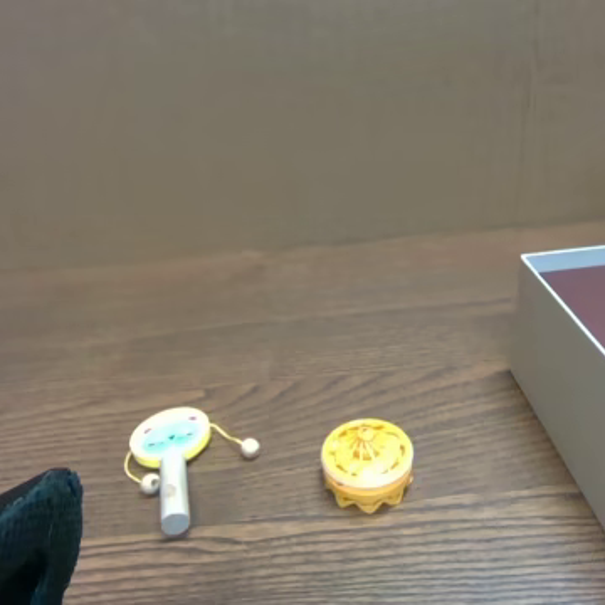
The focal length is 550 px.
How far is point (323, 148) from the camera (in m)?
0.569
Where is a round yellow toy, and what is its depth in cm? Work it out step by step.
Pixel: (367, 454)
Edge pixels: (367, 419), (367, 511)
Span in pixels = 511 − 419 = 92 px
Real span ≈ 5.3 cm
Depth = focal length × real span ÷ span in pixels = 550 × 5.3 ÷ 92 = 31.7 cm
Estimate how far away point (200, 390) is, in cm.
40.0
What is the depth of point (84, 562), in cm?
28.0
